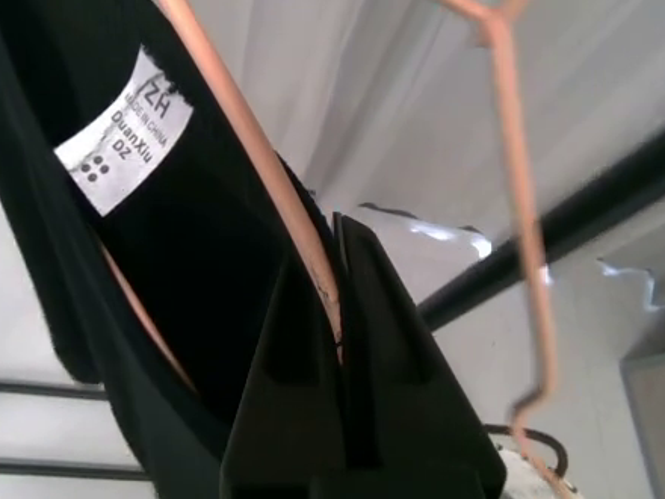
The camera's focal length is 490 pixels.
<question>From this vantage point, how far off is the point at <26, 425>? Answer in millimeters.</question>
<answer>About 888 millimeters</answer>
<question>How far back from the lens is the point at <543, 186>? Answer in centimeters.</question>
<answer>About 118.0 centimeters</answer>
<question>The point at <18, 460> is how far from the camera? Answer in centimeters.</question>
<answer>About 86.1 centimeters</answer>
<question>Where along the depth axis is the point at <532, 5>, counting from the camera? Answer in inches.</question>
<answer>About 30.6 inches</answer>
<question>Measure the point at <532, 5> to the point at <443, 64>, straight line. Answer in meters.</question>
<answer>About 0.160 meters</answer>
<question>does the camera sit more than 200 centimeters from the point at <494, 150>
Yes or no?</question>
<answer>No</answer>
